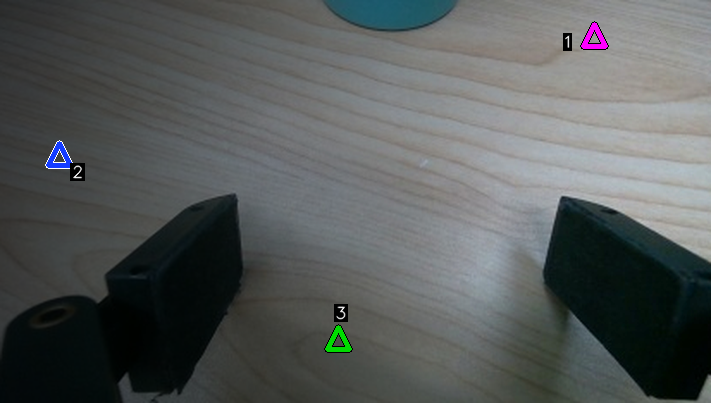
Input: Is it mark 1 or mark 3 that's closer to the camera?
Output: Mark 3.
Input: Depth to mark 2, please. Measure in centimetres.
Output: 11.8 cm.
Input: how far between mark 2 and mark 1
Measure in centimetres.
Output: 19.2 cm.
